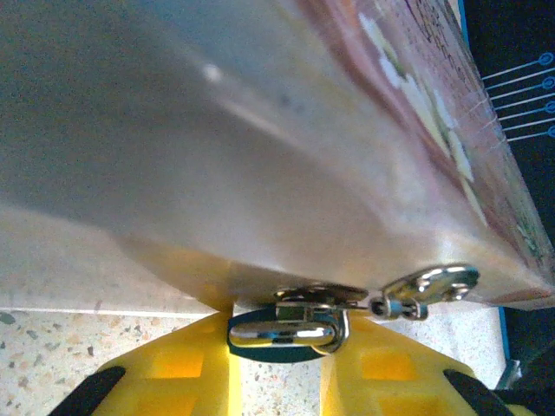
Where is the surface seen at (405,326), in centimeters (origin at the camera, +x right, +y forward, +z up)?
(11.2, 29.4, -10.4)

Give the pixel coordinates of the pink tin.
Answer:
(261, 130)

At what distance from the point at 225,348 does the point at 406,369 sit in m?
0.037

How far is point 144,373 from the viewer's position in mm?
61

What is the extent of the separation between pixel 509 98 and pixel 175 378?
661 mm

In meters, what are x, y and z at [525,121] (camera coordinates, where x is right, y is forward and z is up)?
(0.395, 0.533, 0.137)

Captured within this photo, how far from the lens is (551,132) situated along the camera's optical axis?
1.678 ft

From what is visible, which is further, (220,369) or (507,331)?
(507,331)

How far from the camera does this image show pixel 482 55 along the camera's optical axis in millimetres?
567

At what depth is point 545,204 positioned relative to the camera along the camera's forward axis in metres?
0.522

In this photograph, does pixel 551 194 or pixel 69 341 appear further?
pixel 551 194

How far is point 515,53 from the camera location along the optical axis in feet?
1.757

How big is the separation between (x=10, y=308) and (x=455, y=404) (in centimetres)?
12.7

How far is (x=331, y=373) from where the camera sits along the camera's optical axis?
6.9 centimetres

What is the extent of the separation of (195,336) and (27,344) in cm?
7.5

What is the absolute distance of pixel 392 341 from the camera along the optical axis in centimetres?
7.2

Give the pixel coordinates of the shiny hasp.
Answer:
[434,284]

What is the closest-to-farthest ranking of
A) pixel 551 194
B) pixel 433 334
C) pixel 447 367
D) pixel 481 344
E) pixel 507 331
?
1. pixel 447 367
2. pixel 433 334
3. pixel 481 344
4. pixel 551 194
5. pixel 507 331

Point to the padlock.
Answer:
[290,328]

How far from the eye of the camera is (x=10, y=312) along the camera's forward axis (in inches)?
4.24
